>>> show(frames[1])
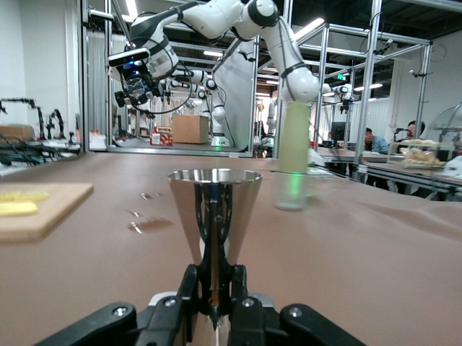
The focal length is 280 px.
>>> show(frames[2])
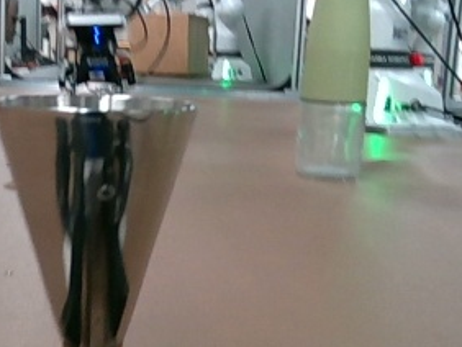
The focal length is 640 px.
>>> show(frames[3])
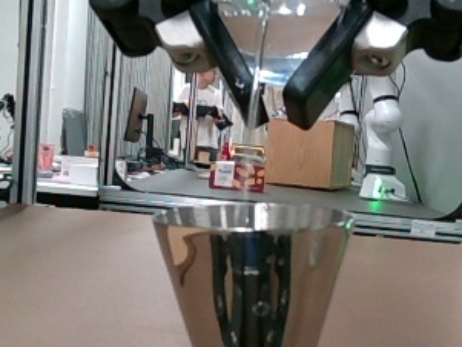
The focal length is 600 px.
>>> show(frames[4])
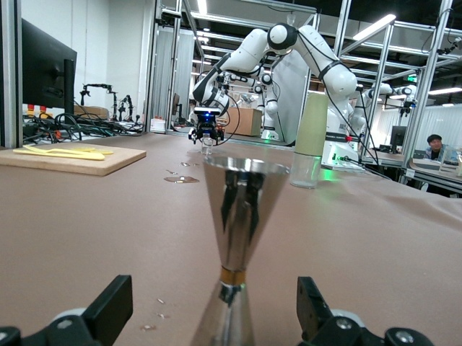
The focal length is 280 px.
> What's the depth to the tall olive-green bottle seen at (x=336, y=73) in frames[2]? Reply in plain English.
Somewhere near 67.9 centimetres.
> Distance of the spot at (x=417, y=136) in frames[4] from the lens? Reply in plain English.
It's 186.7 centimetres away.
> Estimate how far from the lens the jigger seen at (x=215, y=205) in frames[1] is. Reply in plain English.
11.6 centimetres.
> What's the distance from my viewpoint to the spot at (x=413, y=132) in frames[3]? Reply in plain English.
The spot at (x=413, y=132) in frames[3] sits about 250.2 centimetres away.
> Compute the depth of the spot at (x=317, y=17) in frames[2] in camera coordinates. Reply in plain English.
That's 68.8 centimetres.
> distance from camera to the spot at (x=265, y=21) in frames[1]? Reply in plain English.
Looks like 90.8 centimetres.
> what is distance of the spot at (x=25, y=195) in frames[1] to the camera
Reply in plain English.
Roughly 52.7 centimetres.
